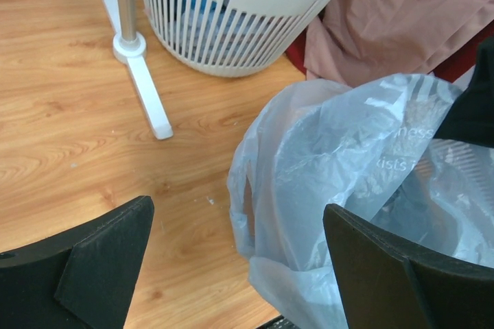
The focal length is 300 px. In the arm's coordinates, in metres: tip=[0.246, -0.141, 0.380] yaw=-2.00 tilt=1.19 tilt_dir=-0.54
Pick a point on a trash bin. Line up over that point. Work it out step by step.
Trash bin: pixel (228, 37)
Spot straight below the gripper: (178, 241)
Offset right in the picture ~ 0.035 m
Offset up in the picture ~ 0.284 m
Picture right, in the arm's axes = (cos(yaw), sin(yaw)) = (cos(-2.00), sin(-2.00)) = (-0.416, -0.909)
Picture up, in the arm's axes = (-sin(yaw), cos(yaw)) = (0.909, -0.416)
Move = offset right * picture right + offset up * picture up = 0.035 * (-0.416, -0.909) + 0.284 * (0.909, -0.416) = (0.244, -0.150) m
Target = tip + move = (0.246, -0.141) + (0.244, -0.150) = (0.490, -0.291) m
Distance to move = sqrt(0.244**2 + (-0.150)**2) = 0.286 m
Lined up already (within 0.02 m)? 0.286 >= 0.02, so no
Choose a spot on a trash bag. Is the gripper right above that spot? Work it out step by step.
Trash bag: pixel (363, 142)
Spot straight below the gripper: (178, 241)
Offset right in the picture ~ 0.120 m
Offset up in the picture ~ 0.068 m
Picture right, in the arm's axes = (cos(yaw), sin(yaw)) = (cos(-2.00), sin(-2.00)) = (-0.416, -0.909)
Picture up, in the arm's axes = (-sin(yaw), cos(yaw)) = (0.909, -0.416)
Move = offset right * picture right + offset up * picture up = 0.120 * (-0.416, -0.909) + 0.068 * (0.909, -0.416) = (0.012, -0.137) m
Target = tip + move = (0.246, -0.141) + (0.012, -0.137) = (0.258, -0.278) m
Distance to move = sqrt(0.012**2 + (-0.137)**2) = 0.138 m
Lined up (within 0.02 m)? 0.138 >= 0.02, so no
